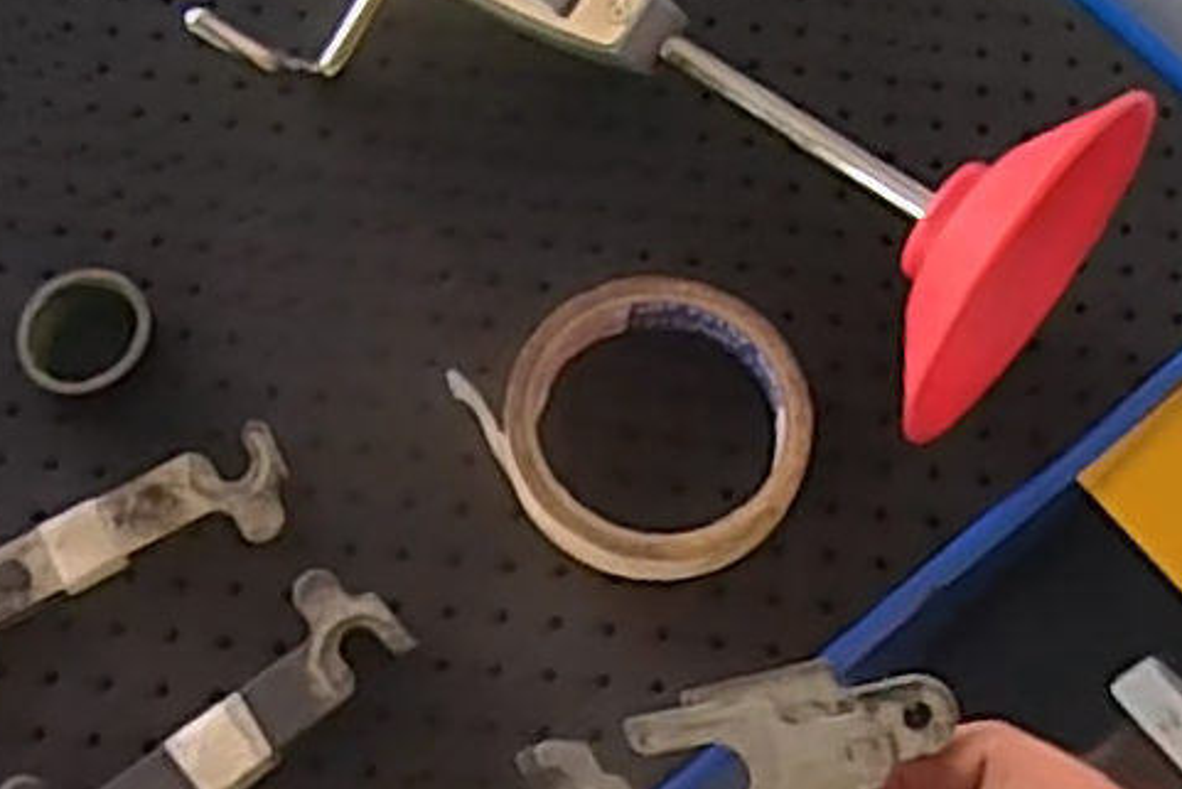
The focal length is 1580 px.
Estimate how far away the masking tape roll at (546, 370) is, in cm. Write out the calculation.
Opposite edges: (520, 508), (790, 345)
True span ≈ 9.6 cm
Span in pixels = √((790 − 520)² + (508 − 345)²) = 315 px
Distance = focal length × true span / span in pixels = 1580 × 9.6 / 315 = 48.2 cm
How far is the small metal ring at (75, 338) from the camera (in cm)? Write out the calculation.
Opposite edges: (14, 335), (153, 335)
True span ≈ 4.3 cm
Span in pixels = 153 − 14 = 139 px
Distance = focal length × true span / span in pixels = 1580 × 4.3 / 139 = 48.9 cm
